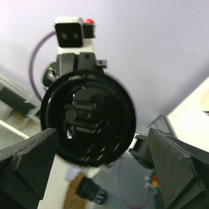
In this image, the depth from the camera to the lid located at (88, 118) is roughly 16.8 cm.
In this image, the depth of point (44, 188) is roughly 11.9 cm.
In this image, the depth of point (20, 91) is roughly 79.1 cm.
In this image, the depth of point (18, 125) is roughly 224.9 cm.
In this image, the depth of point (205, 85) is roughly 63.6 cm.
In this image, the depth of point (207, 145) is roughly 47.3 cm.
